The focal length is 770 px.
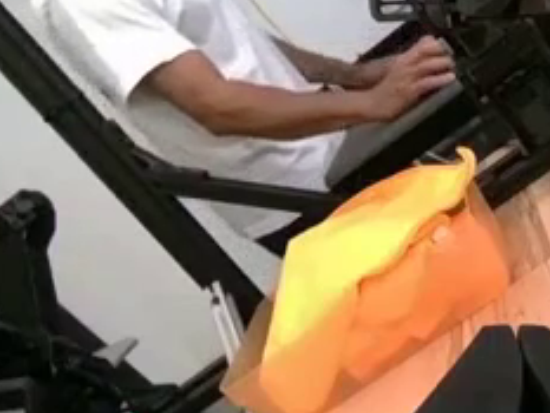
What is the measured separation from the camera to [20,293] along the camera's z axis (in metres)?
0.922

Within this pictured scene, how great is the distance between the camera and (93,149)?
810mm

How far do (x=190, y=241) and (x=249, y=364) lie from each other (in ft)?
0.665

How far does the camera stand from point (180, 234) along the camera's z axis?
2.707ft

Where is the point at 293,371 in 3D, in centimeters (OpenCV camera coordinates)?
(1.7, 13.3, 62.4)

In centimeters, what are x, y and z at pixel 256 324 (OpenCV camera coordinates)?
(-1.4, 10.9, 72.5)

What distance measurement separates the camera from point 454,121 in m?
1.115

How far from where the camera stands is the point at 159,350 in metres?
3.613

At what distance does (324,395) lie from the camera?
629 mm

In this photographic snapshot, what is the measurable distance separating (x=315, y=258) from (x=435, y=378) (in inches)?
6.06

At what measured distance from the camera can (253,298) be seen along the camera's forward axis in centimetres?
83.5

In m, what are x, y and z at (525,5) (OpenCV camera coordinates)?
(0.171, -0.138, 0.506)

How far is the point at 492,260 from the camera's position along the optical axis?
0.574 m

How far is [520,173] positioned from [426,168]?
0.132 metres

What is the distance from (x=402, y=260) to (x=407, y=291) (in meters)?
0.025

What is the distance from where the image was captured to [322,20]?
3.638 metres
